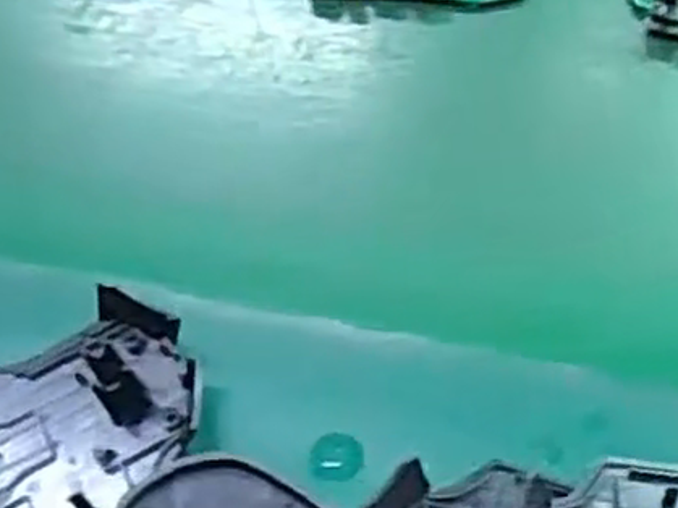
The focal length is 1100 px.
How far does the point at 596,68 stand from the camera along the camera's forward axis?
40.3cm

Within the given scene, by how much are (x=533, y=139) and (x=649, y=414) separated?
120 mm

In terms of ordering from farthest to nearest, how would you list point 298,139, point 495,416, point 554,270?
point 298,139, point 554,270, point 495,416

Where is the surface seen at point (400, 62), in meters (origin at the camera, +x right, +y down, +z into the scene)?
(0.023, -0.072, 0.414)

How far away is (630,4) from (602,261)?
4.47 inches

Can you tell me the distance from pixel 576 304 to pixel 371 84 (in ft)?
0.387

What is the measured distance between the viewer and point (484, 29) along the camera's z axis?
41.7 cm

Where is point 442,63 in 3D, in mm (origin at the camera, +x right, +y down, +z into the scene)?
(39, -72, 412)

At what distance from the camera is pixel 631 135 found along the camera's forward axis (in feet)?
1.269

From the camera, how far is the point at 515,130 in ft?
1.293

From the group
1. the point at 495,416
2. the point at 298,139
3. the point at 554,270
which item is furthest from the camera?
the point at 298,139

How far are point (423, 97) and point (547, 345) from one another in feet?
0.366

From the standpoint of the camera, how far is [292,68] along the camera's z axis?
417 mm

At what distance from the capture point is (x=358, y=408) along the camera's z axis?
12.69 inches

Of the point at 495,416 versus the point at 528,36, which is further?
the point at 528,36

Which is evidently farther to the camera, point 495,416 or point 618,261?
point 618,261

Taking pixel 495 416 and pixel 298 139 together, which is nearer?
pixel 495 416

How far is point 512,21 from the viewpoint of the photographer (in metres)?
0.416

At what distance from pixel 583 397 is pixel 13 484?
0.164 m

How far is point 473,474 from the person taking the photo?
11.64 inches

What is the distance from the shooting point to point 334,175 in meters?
0.390

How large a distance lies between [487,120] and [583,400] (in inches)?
4.70

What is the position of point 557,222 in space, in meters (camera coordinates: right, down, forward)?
(0.075, -0.011, 0.373)
